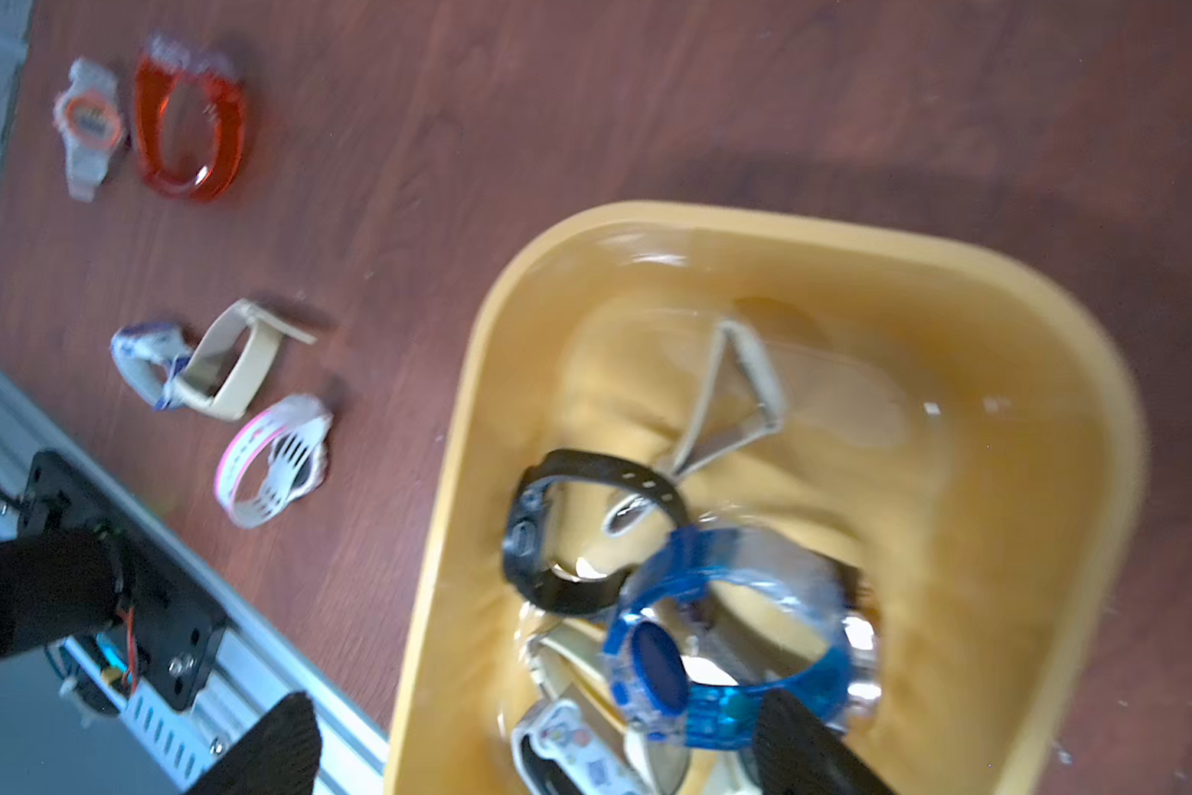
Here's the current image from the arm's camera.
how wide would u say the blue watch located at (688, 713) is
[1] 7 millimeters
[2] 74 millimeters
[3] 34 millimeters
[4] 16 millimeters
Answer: [2]
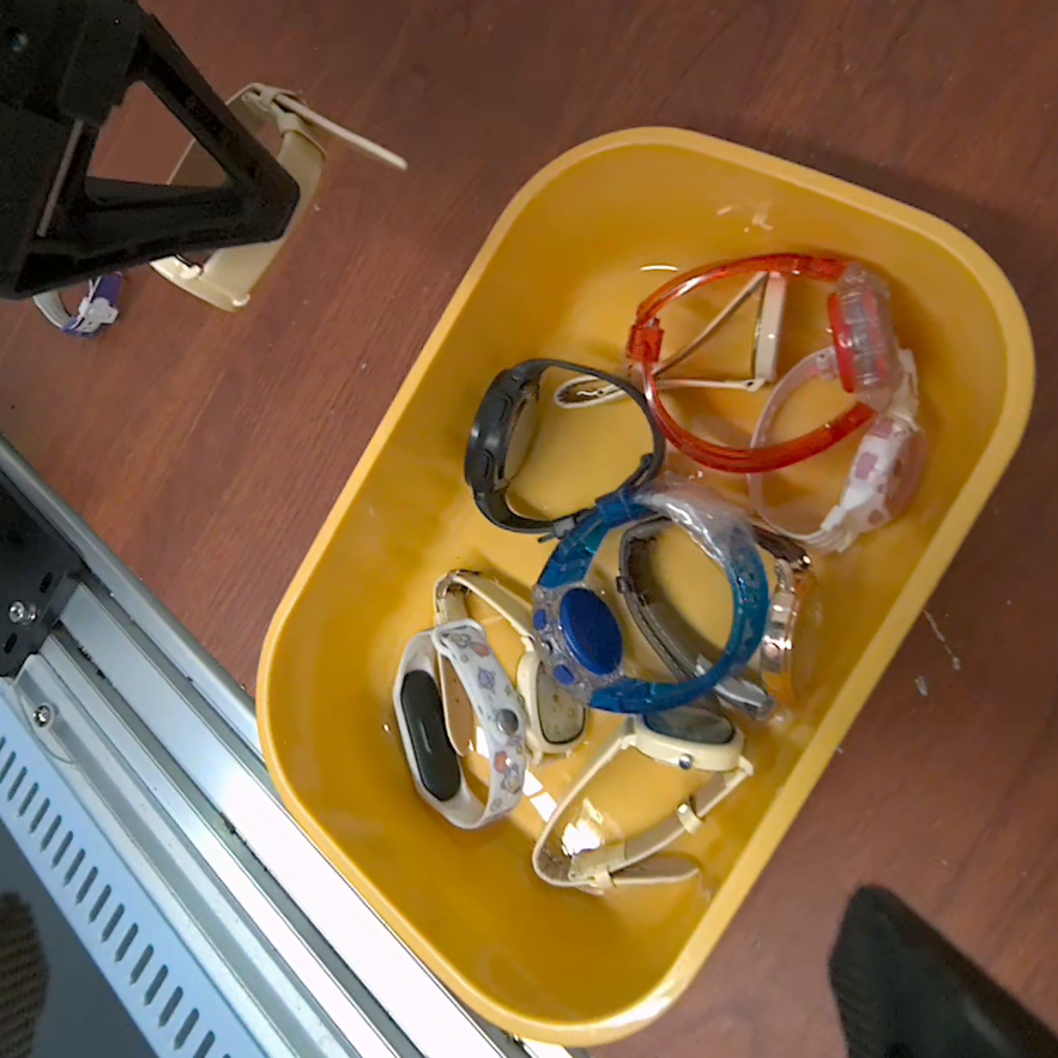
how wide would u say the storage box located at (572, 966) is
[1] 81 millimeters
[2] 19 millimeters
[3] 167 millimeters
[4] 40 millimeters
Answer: [3]
